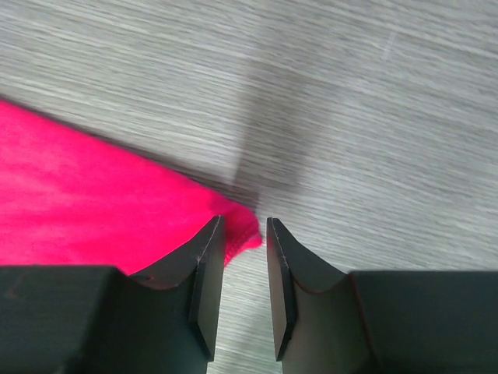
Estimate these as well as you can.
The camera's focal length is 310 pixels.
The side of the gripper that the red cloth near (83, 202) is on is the left.
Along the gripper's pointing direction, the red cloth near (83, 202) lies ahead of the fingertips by 0.9 inches.
